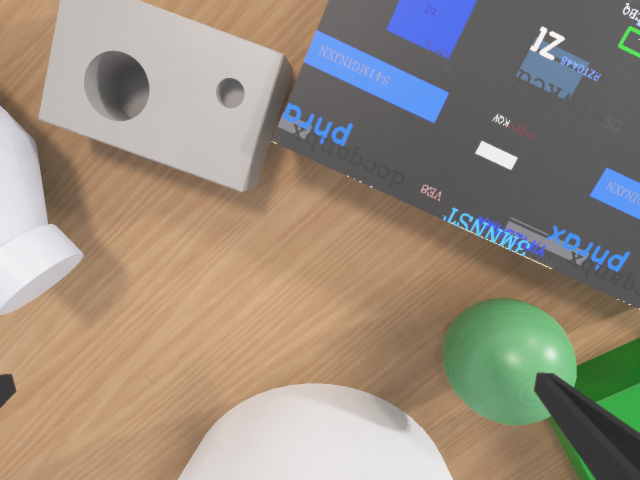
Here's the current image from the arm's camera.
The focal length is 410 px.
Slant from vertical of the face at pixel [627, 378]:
0°
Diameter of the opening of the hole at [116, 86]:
0.021 metres
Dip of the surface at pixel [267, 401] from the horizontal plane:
84°
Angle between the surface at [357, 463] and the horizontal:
86°
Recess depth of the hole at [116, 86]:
0.020 metres
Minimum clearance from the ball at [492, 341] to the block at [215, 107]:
0.087 metres
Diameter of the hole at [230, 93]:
0.009 metres
